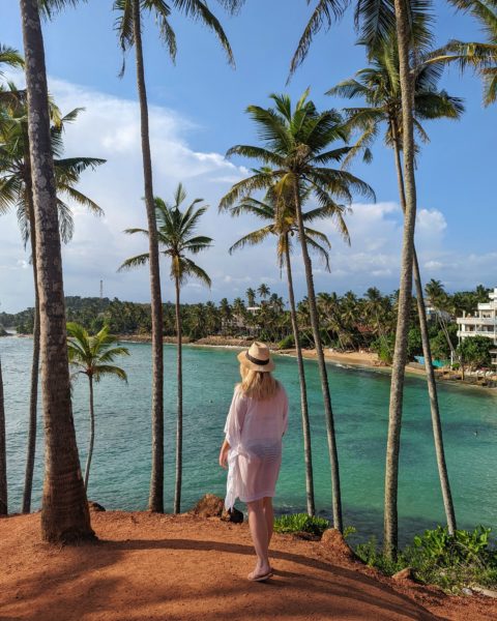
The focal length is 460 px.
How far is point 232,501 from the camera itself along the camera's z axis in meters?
4.43

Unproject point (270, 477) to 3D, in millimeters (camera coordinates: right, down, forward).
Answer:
(209, 1569, 4320)

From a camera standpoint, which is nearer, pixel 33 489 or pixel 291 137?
pixel 291 137

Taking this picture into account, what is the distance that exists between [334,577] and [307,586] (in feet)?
2.20

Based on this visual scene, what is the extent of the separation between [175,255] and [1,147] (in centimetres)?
692

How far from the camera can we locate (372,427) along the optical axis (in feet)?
119

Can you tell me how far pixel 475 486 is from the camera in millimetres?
23000

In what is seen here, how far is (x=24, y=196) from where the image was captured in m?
13.6

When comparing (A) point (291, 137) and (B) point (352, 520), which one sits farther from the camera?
(B) point (352, 520)

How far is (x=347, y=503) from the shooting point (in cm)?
2036

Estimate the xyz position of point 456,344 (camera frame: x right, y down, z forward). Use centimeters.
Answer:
(3050, 494, 6762)

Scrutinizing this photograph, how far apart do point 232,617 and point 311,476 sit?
460 inches

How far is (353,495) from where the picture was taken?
70.4 ft

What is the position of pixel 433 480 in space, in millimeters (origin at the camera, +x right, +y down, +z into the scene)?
(9667, 8909, 24078)

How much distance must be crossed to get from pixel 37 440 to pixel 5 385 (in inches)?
1226

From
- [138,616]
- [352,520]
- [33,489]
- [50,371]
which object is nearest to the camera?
[138,616]

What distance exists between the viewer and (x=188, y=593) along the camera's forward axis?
4.15 metres

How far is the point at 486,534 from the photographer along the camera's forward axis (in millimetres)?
8000

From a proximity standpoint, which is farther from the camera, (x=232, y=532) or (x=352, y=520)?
(x=352, y=520)

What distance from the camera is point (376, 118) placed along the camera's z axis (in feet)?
43.4

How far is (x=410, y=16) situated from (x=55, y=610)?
37.2 feet

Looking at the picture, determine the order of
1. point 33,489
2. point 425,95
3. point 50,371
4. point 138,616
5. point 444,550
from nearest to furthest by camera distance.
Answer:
point 138,616 < point 50,371 < point 444,550 < point 425,95 < point 33,489

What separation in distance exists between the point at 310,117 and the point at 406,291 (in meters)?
6.95
